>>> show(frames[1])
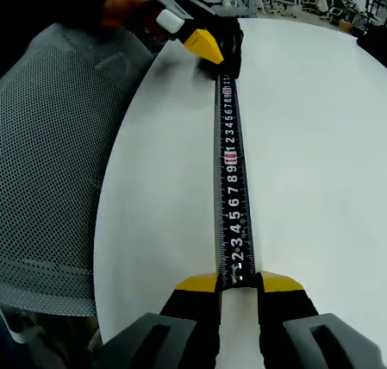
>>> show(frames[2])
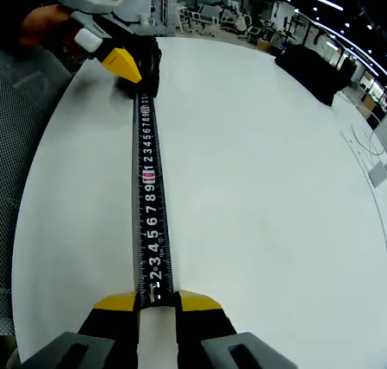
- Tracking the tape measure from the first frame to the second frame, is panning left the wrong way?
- no
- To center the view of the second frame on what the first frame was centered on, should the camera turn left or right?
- left
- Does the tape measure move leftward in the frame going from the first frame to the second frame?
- yes
